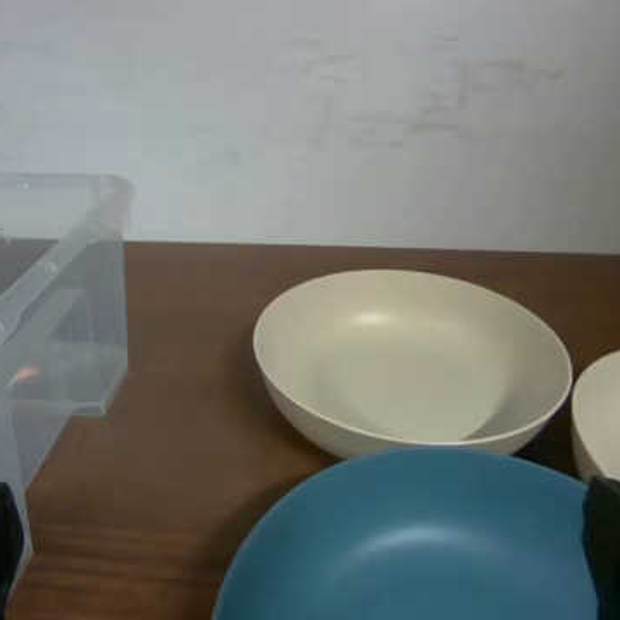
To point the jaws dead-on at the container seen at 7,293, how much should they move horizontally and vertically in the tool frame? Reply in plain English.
The alignment correction needed for the container seen at 7,293 in the tool frame is 12.4 cm left and 2.4 cm down.

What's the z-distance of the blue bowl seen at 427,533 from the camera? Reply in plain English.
Along the camera's viewing axis, the blue bowl seen at 427,533 is 27.7 cm out.

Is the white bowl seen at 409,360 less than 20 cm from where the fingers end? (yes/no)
No.

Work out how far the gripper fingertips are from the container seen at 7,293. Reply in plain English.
Distance from the claw tips to the container seen at 7,293 is estimated at 19.7 cm.

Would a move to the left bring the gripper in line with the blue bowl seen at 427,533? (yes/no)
No.

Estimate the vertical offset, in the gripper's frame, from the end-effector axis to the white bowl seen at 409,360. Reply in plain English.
For the arm to point straight at the white bowl seen at 409,360, its up/down shift in the gripper's frame is 14.0 cm down.

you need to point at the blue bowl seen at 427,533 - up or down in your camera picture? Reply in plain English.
To line up on the blue bowl seen at 427,533, the camera view shows the gripper should go down.

